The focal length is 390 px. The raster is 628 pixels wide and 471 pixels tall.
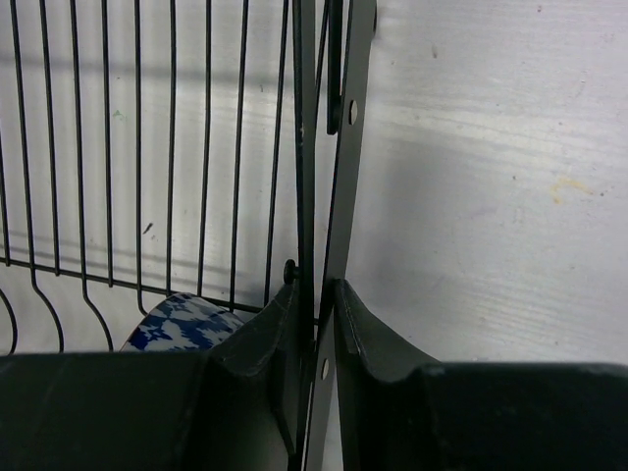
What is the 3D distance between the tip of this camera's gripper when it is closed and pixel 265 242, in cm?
6.2

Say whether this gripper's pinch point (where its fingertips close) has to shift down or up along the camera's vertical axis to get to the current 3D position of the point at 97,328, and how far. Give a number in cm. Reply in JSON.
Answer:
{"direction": "down", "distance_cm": 3.7}

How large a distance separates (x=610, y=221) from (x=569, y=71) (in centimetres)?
6.4

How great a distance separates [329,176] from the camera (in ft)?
0.613

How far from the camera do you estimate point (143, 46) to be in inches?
7.76

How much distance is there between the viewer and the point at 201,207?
0.207 m

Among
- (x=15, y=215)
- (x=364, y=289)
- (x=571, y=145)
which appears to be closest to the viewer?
(x=571, y=145)

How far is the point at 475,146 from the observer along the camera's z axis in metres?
0.168

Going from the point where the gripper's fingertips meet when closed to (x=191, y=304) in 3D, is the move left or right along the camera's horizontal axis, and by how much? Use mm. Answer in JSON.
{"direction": "left", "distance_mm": 50}

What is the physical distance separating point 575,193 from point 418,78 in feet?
0.272

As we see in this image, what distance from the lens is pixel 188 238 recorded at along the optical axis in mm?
213

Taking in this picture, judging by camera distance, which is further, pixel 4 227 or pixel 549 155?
pixel 4 227

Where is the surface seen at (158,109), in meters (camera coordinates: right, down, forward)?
(-0.086, -0.070, 0.202)

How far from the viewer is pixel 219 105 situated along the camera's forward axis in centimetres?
19.3

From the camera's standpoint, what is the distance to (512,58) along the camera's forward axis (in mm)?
157

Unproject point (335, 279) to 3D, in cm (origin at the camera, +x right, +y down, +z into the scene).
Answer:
(0.5, 1.4, 14.1)

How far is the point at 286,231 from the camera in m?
0.198

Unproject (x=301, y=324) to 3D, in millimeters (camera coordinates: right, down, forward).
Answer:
(-6, 26, 123)

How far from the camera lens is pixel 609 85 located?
0.494 ft

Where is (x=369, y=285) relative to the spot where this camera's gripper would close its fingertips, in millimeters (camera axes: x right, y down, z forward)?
(25, 4, 43)

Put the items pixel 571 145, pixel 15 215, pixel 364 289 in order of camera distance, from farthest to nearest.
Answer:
pixel 15 215, pixel 364 289, pixel 571 145

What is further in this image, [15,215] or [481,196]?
[15,215]

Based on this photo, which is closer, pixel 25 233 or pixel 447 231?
pixel 447 231

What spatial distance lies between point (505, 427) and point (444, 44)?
0.169 metres

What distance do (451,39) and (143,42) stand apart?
0.498 ft

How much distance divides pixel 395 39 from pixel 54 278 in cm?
24.4

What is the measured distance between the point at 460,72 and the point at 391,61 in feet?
0.099
